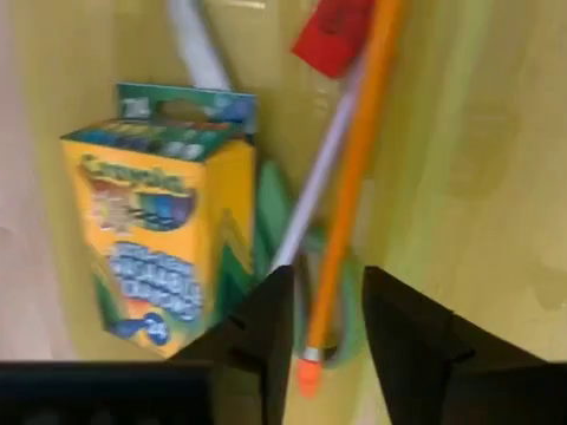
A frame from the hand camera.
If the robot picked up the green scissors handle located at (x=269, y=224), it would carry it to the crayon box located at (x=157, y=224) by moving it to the left in the frame.
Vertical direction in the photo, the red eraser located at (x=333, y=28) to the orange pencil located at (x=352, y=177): down.
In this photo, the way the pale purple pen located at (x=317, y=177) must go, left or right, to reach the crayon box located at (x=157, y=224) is left.
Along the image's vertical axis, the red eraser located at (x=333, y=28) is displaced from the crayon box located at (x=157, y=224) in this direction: up.
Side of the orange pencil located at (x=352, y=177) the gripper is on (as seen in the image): left
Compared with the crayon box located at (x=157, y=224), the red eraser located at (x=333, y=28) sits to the right in the photo.
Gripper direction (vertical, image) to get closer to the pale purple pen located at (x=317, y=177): up.
